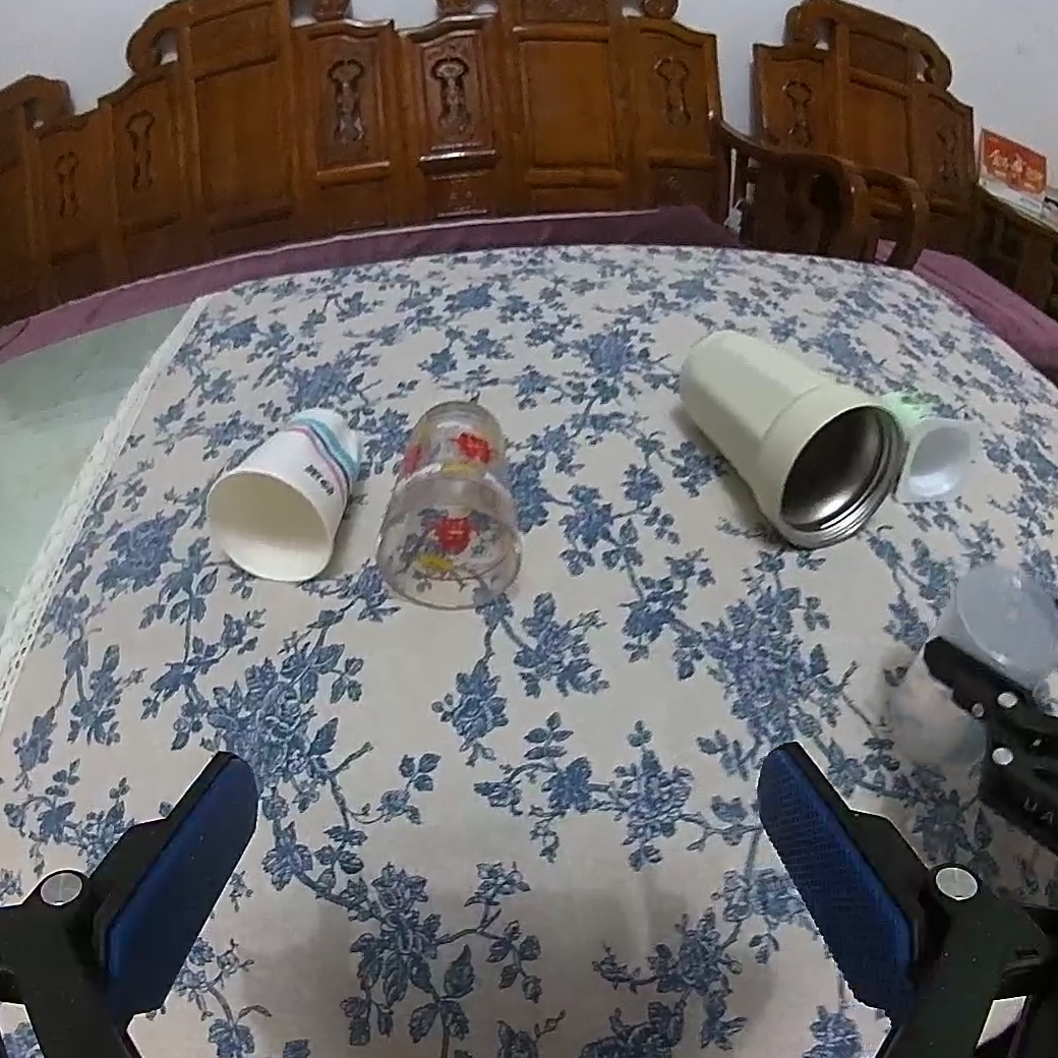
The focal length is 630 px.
(1) If objects are stored in an array ordered by image column, with index 0 at the left, which gets the last index: the frosted plastic cup at (451, 540) or the small white cup at (276, 508)?
Solution: the frosted plastic cup
(2) So that the arms' paths don't cross, which object should the right-hand arm in the image handle, the frosted plastic cup at (451, 540) or the small white cup at (276, 508)?
Solution: the frosted plastic cup
